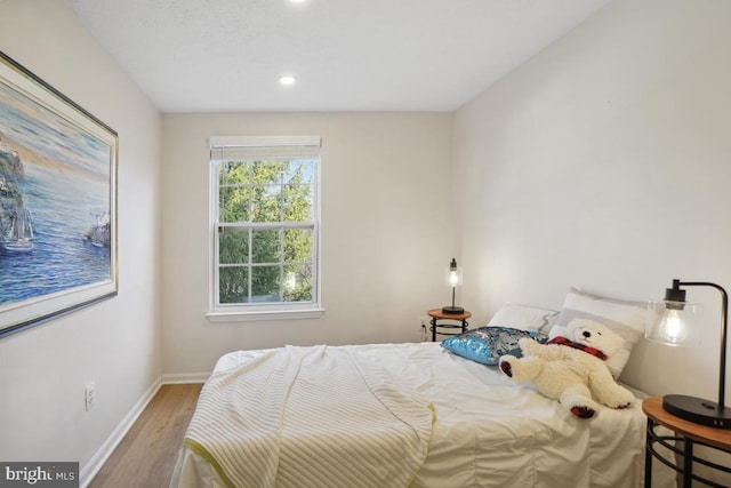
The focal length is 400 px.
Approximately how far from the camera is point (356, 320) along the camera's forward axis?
379 centimetres

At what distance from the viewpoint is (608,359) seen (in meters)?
1.82

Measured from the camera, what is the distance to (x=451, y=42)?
8.01ft

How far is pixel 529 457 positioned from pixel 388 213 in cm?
254

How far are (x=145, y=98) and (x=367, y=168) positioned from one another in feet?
6.32

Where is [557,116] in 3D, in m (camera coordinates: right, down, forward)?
(1.18, -0.78, 2.43)

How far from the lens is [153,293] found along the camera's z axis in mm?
3396

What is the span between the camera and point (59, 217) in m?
1.92

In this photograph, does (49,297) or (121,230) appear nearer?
(49,297)

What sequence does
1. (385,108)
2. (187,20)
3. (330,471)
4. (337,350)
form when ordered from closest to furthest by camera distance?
(330,471)
(187,20)
(337,350)
(385,108)

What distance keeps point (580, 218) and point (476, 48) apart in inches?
49.0

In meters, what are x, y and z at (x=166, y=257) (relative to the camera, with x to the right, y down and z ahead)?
(-1.81, 0.12, 3.61)

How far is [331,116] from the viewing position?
12.2ft

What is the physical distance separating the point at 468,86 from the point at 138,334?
3219mm

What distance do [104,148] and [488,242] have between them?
278cm

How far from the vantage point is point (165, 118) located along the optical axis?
3.60 meters

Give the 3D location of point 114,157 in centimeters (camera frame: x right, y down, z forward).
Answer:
(-160, -55, 253)

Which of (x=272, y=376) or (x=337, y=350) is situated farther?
(x=337, y=350)

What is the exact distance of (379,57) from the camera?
2623mm

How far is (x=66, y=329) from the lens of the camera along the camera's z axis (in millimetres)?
1971

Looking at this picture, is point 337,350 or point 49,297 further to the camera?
point 337,350

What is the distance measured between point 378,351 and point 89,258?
1.78 meters

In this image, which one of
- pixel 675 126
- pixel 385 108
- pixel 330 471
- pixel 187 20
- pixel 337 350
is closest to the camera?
pixel 330 471
